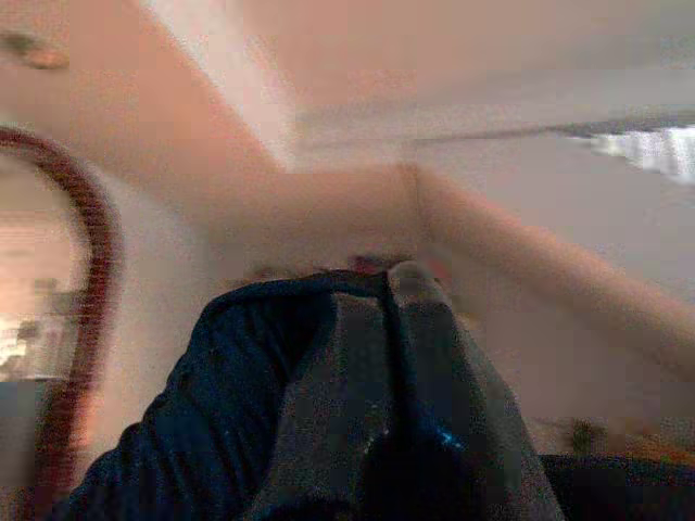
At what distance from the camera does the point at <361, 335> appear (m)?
It's about 0.069 m away.
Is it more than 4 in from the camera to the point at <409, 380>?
no
